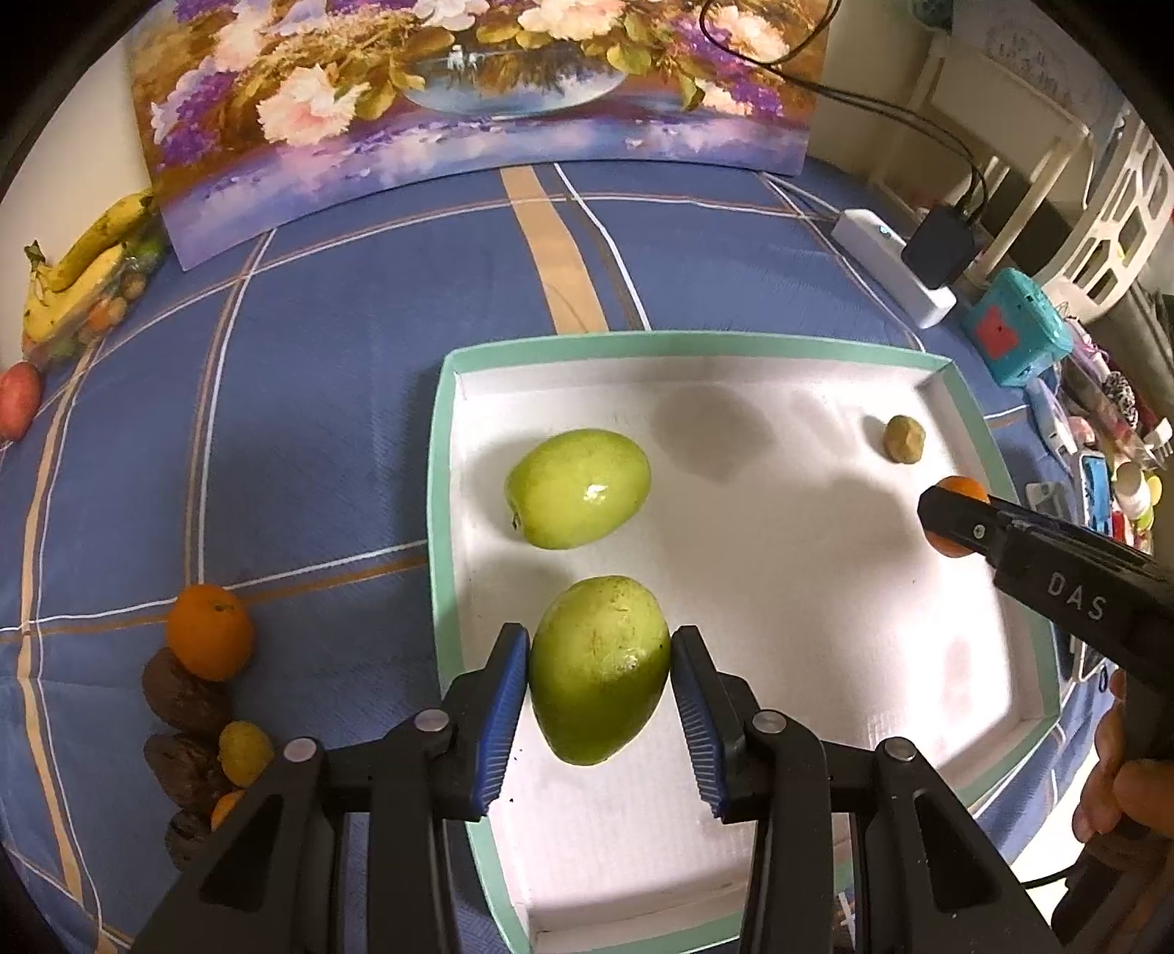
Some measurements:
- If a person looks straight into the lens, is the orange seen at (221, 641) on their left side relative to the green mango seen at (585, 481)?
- No.
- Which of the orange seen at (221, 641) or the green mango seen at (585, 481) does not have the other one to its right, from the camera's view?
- The green mango.
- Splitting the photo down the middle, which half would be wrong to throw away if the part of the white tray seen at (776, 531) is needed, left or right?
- Right.
